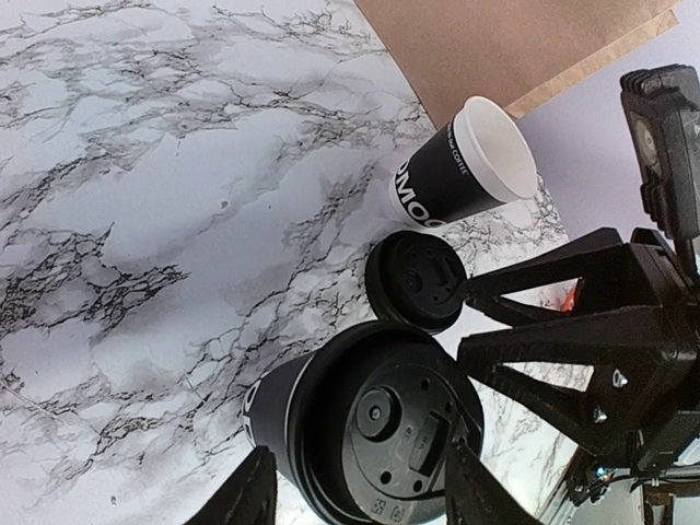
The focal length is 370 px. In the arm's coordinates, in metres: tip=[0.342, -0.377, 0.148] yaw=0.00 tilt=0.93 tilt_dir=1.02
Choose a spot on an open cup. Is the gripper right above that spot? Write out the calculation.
Open cup: pixel (438, 189)
Where the gripper would land: (328, 453)
Gap right in the image ≈ 0.131 m
Gap up in the image ≈ 0.166 m
Image right, in the arm's axes = (cos(yaw), sin(yaw)) = (cos(0.00), sin(0.00)) = (1.000, 0.000)
Image up, in the arm's axes = (-sin(yaw), cos(yaw)) = (0.000, 1.000)
Move = gap right · image right + gap up · image up = 0.131 · (1.000, 0.000) + 0.166 · (0.000, 1.000) = (0.131, 0.166) m
Goal = tip + move = (0.342, -0.377) + (0.131, 0.166) = (0.473, -0.211) m
Distance to move = √(0.131² + 0.166²) = 0.211 m
Lined up (within 0.02 m)? 0.211 ≥ 0.02, so no
